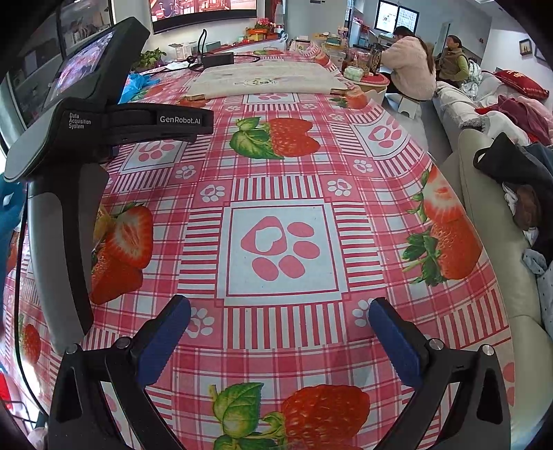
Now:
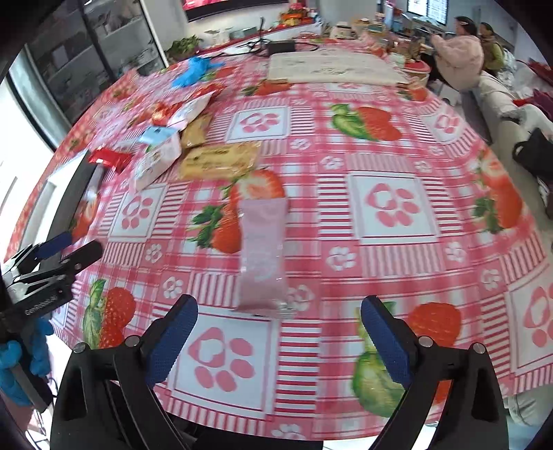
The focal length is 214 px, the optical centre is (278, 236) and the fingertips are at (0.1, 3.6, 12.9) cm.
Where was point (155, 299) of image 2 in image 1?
[51, 341]
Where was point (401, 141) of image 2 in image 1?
[316, 154]
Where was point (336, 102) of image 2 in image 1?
[247, 116]
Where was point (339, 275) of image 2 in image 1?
[193, 343]
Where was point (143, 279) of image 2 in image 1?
[45, 321]
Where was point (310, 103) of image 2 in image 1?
[218, 120]
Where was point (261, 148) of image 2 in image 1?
[147, 179]
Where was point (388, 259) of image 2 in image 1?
[260, 326]
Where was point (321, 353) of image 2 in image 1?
[173, 427]
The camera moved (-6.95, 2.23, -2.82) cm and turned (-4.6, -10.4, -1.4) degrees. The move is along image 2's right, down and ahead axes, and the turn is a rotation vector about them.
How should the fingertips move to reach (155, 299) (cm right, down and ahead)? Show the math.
In image 1: (51, 341)
Lens distortion: too large to triangulate
Depth: about 14.4 cm
Right of the camera: about -9.8 cm
Down from the camera: about 5.0 cm
Offset = (right, down, depth) - fingertips = (-9.8, 5.0, 14.4) - (0.1, 3.6, 12.9) = (-9.9, 1.4, 1.5) cm
Between the fingers? no
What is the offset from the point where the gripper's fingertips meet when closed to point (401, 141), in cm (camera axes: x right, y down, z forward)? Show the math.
In image 1: (316, 154)
Lens distortion: too large to triangulate
Depth: about 18.8 cm
Right of the camera: about 13.4 cm
Down from the camera: about -10.4 cm
Offset = (right, down, depth) - fingertips = (13.4, -10.4, 18.8) - (0.1, 3.6, 12.9) = (13.3, -14.0, 5.9) cm
Between the fingers? no
